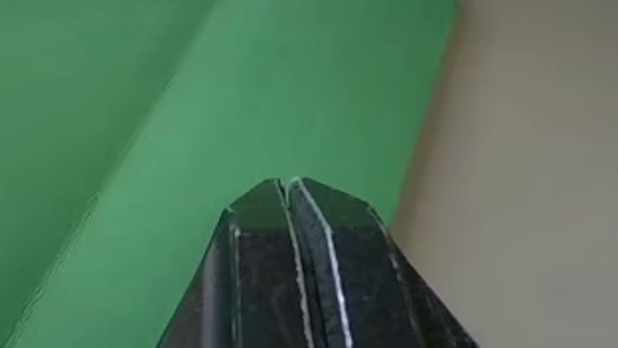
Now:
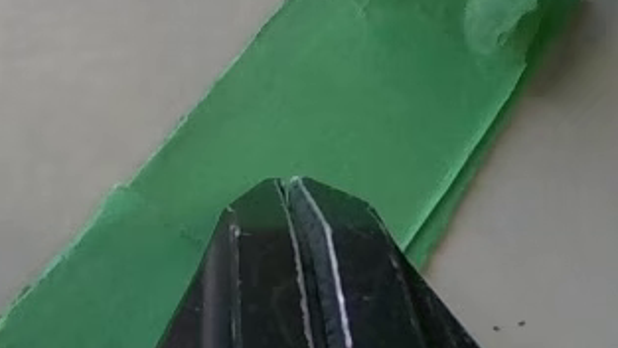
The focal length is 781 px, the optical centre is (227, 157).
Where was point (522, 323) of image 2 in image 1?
out of view
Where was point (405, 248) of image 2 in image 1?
hidden
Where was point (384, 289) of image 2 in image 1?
on the gripper
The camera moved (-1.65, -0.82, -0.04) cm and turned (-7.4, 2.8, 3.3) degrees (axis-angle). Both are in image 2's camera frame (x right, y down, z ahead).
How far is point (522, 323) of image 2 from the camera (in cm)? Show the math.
Match in image 1: out of view, so can't triangulate
Depth by eye ≈ 10.2 cm
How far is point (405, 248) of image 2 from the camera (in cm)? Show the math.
Match in image 1: hidden, so can't triangulate
Depth by eye ≈ 10.6 cm
